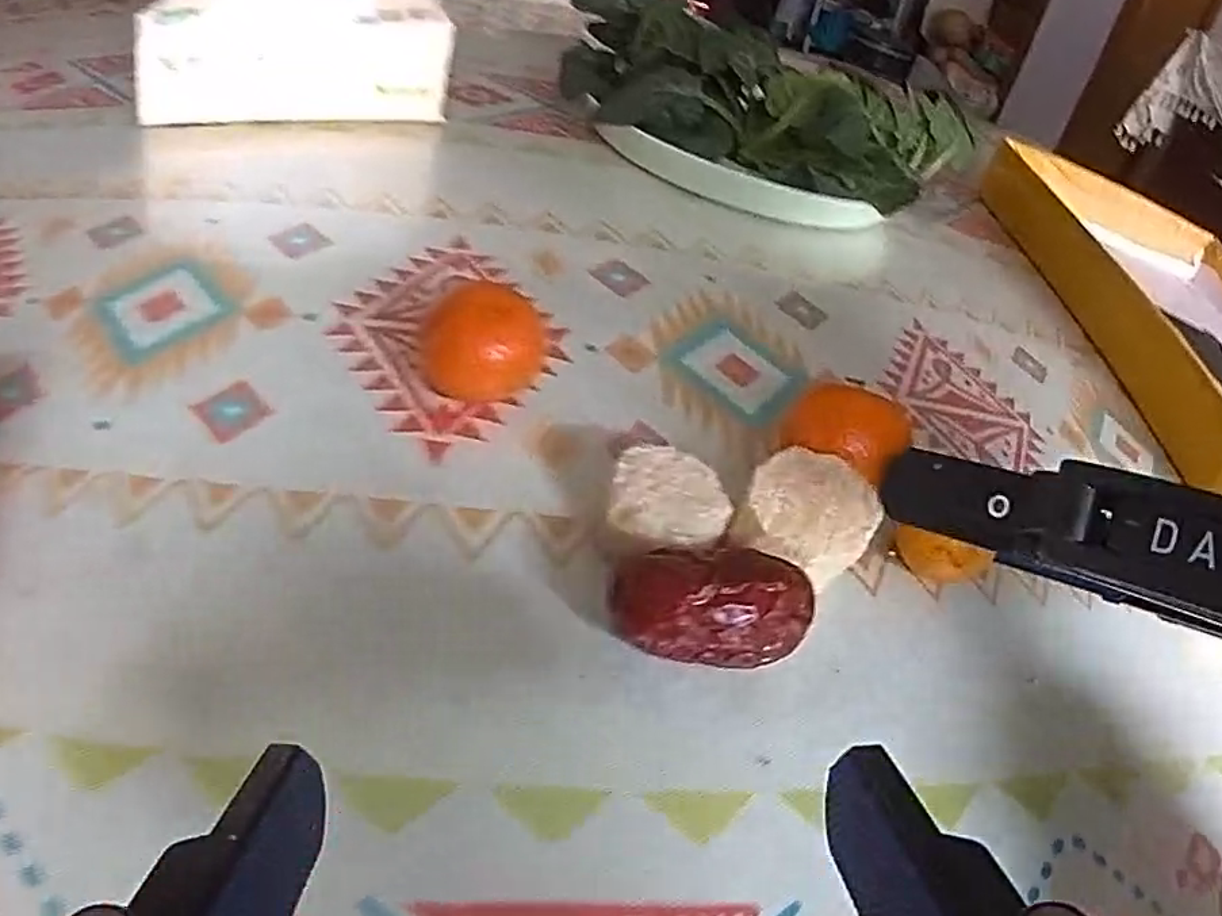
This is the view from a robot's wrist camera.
Viewed in portrait after a clockwise quarter-turn, does the tissue box located at (214, 53) lie toward the top or bottom? Top
From one position equally far from both, which of the tissue box located at (214, 53) or the dark brown date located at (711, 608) would still fit entirely in the frame at a tighter zoom? The dark brown date
